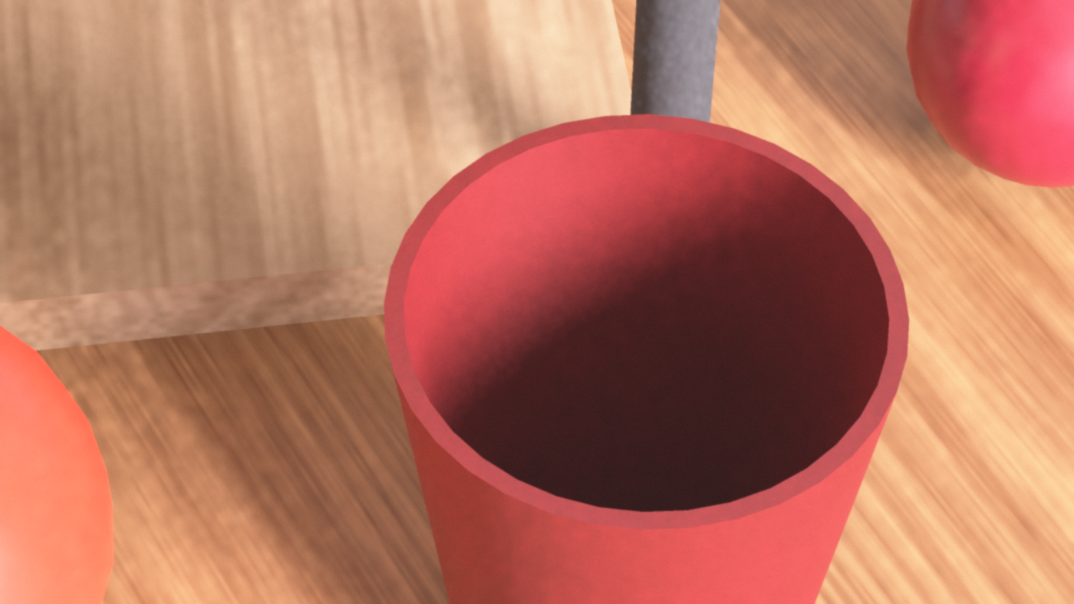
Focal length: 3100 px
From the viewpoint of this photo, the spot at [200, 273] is 57.4 cm away.
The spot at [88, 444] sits 50.5 cm from the camera.
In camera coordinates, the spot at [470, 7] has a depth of 61.7 cm.
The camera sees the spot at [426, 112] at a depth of 60.0 cm.
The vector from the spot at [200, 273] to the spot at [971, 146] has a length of 14.7 cm.
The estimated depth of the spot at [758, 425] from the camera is 52.0 cm.
